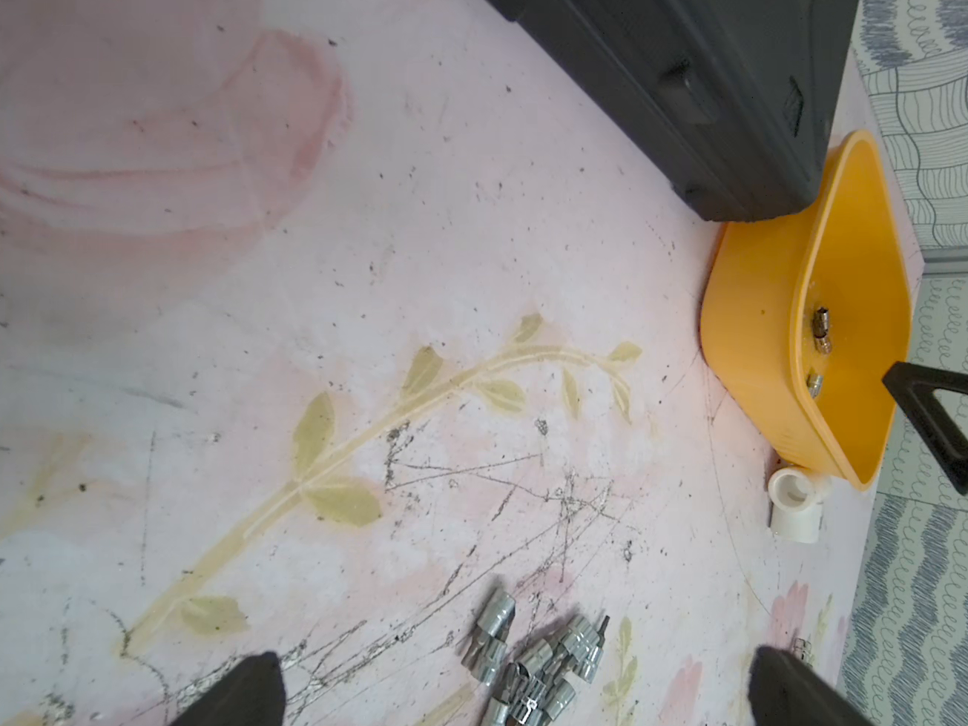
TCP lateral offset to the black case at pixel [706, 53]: right: 71 millimetres
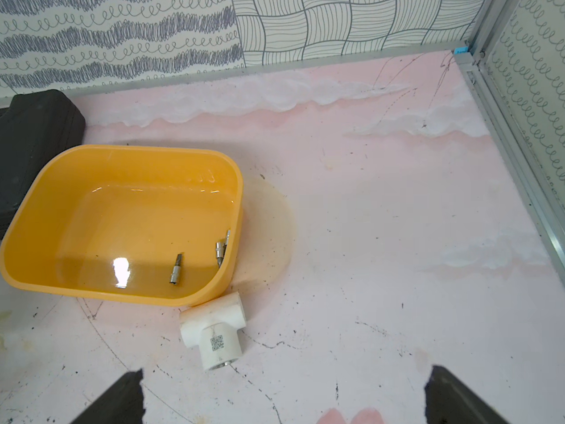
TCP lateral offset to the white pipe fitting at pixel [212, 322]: left: 68 millimetres
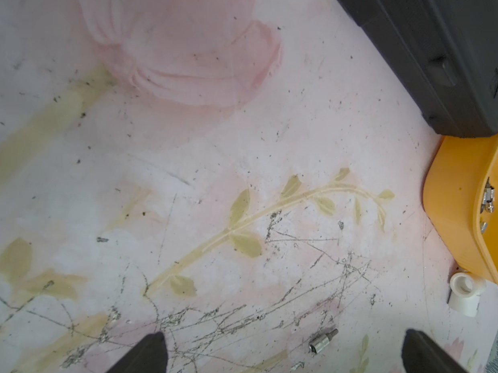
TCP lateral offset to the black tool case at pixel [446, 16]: right: 109 millimetres
